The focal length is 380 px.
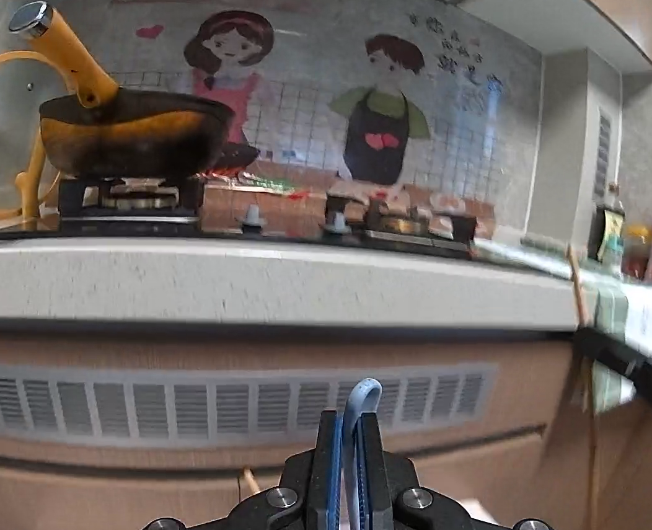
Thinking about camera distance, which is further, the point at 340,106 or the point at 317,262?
the point at 340,106

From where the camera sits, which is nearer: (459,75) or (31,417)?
(31,417)

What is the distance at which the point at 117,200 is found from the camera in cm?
48.0

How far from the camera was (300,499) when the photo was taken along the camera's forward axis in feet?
0.246

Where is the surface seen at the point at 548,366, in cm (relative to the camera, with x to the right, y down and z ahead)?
(29.8, 12.7, 43.4)

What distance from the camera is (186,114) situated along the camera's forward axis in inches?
16.21

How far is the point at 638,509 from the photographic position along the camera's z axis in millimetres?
514

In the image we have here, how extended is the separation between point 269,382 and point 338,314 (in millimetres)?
90

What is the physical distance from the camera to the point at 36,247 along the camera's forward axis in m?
0.222

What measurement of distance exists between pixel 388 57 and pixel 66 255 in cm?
88.0

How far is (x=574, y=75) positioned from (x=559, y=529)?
1.239 metres

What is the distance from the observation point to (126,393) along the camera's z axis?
28.4cm

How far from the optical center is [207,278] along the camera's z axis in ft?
0.871

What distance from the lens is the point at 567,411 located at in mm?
474

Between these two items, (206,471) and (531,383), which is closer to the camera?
(206,471)

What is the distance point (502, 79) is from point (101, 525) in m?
1.319

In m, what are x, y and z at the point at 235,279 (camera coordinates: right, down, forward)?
(-0.066, 0.010, 0.272)

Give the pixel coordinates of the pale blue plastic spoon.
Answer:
(357, 516)
